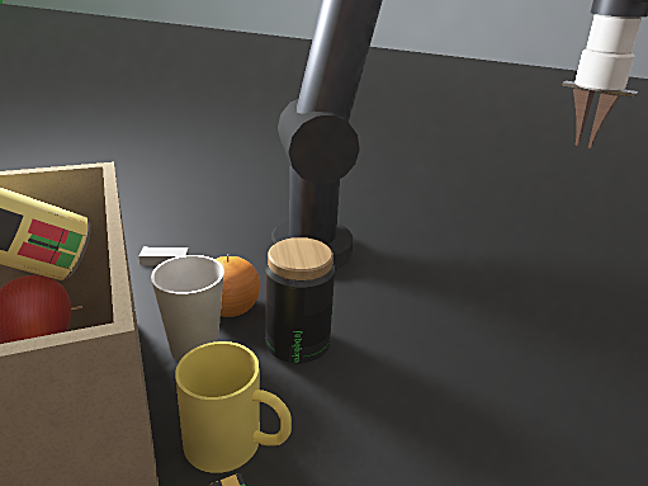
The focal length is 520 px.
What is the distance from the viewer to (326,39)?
657 millimetres

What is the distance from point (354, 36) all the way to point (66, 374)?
0.518 metres

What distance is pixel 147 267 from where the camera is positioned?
0.783 metres

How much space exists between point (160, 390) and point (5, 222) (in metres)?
0.237

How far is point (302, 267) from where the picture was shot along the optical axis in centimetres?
55.6

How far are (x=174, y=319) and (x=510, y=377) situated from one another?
0.393 m

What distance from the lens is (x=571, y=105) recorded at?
182.7 centimetres

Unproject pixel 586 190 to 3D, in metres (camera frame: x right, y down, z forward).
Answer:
(0.579, -0.115, 1.132)

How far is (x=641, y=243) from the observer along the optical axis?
92.9 cm

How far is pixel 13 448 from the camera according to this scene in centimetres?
32.8

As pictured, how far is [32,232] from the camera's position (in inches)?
18.24

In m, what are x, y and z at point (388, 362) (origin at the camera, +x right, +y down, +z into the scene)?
(0.078, 0.143, 0.627)

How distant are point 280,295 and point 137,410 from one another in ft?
0.781

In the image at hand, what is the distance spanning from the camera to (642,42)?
91.49 inches

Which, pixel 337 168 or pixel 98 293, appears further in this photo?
pixel 337 168
